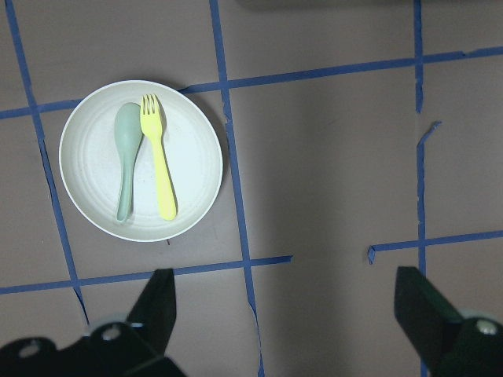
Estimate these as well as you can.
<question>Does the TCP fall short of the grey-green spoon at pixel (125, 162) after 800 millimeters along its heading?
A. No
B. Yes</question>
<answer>A</answer>
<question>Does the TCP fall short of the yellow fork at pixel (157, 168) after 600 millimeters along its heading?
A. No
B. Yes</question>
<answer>A</answer>
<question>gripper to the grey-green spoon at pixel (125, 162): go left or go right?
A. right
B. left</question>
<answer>B</answer>
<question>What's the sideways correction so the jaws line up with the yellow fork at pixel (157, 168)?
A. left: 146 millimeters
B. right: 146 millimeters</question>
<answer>A</answer>
